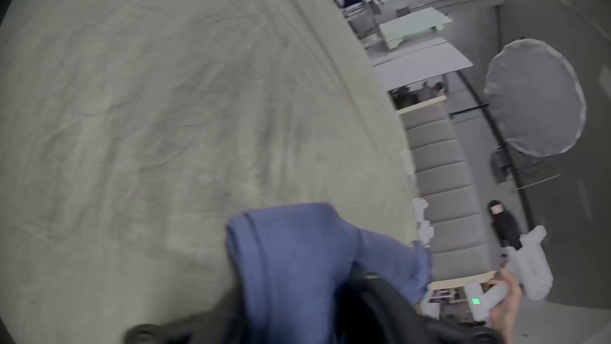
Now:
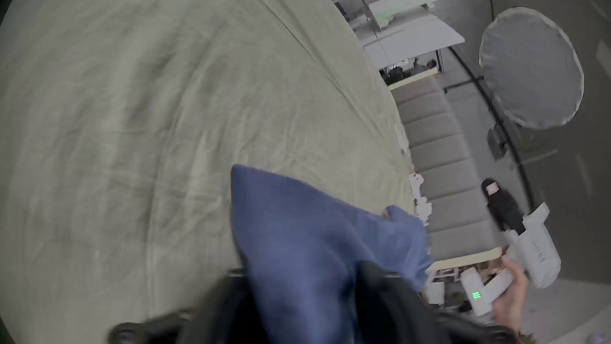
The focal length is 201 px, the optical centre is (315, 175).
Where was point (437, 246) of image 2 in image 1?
[436, 267]
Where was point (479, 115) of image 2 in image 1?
[483, 138]
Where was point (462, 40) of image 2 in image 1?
[470, 64]
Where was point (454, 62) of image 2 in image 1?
[461, 86]
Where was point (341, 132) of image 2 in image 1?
[366, 171]
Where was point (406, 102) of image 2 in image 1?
[414, 128]
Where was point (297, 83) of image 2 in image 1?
[338, 133]
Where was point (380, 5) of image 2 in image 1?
[391, 26]
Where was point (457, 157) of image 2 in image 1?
[459, 184]
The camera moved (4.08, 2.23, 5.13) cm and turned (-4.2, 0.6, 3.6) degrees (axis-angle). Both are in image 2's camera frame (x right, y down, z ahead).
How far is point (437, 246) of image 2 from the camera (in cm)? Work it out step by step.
In image 1: (436, 267)
Lens distortion: too large to triangulate
Depth ~ 83.1 cm
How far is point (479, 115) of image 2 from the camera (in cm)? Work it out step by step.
In image 1: (483, 138)
Lens distortion: too large to triangulate
Depth ~ 521.1 cm
